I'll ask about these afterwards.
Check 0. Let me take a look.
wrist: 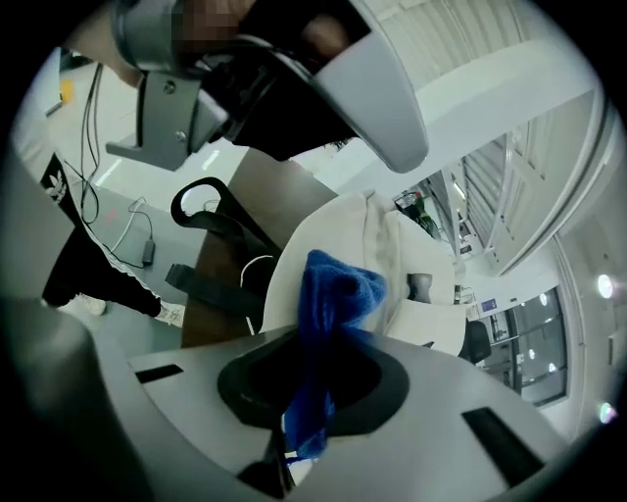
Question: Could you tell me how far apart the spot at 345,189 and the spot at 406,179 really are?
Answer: 9.6 inches

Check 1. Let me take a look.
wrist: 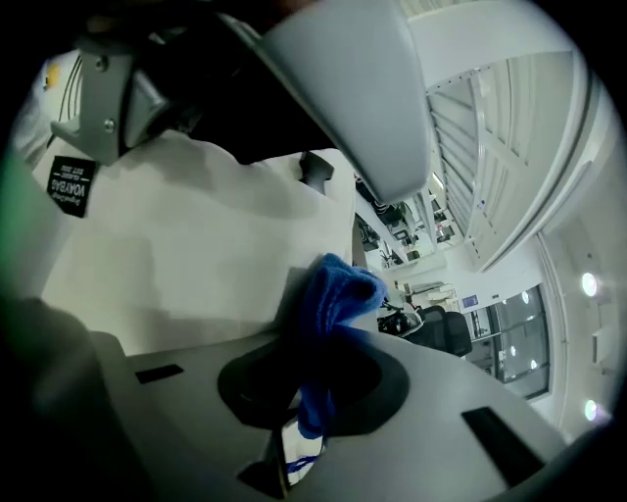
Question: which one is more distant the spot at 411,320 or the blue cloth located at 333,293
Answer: The spot at 411,320

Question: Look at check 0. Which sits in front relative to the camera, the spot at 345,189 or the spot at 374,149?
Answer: The spot at 374,149

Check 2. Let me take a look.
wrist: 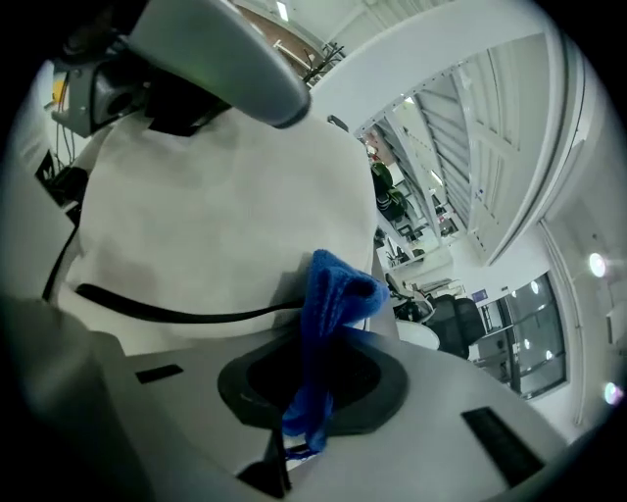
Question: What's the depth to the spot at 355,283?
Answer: 3.9 inches

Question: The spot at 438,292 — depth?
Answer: 143.5 inches

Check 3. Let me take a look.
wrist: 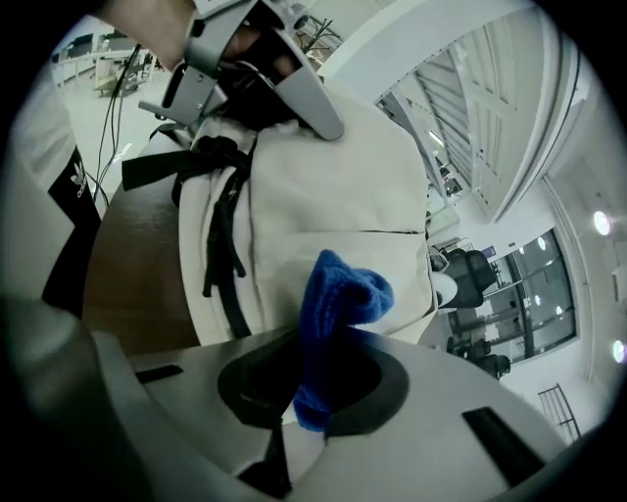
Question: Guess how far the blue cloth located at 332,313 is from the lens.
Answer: 3.7 inches

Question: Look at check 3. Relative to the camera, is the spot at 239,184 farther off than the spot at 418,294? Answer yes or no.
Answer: No

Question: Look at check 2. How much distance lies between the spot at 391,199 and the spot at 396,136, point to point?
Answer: 25.6 inches

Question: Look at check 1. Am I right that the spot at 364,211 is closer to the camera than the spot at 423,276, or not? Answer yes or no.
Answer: Yes

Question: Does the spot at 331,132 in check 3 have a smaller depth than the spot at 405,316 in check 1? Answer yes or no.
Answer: Yes

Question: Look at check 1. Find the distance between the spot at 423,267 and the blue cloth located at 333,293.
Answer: 207.9 inches

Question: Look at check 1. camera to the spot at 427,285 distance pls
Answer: 157.4 inches

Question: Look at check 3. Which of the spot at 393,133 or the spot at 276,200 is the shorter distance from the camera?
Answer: The spot at 276,200

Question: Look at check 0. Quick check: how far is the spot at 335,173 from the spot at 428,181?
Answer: 46.1 inches

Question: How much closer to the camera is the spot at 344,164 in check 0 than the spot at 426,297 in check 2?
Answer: 10.6 inches

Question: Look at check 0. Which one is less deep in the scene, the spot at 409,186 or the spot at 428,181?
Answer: The spot at 409,186

